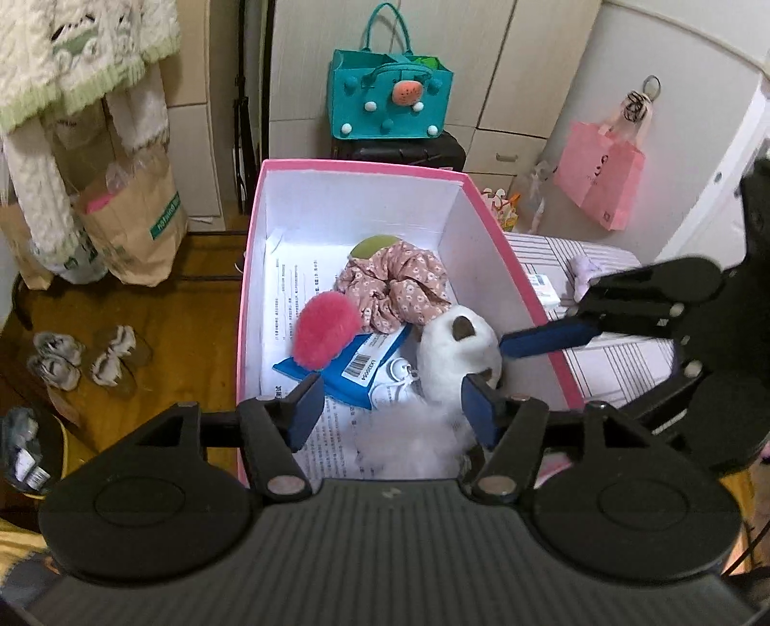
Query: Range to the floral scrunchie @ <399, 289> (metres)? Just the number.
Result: 0.277
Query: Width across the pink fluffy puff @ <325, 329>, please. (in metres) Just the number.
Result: 0.042
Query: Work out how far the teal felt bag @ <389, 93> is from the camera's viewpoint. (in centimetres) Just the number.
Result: 73.1
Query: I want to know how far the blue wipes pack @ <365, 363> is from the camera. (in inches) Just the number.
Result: 10.8
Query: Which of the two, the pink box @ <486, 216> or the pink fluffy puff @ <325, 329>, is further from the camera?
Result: pink box
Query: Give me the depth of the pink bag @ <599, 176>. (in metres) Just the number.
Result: 0.901
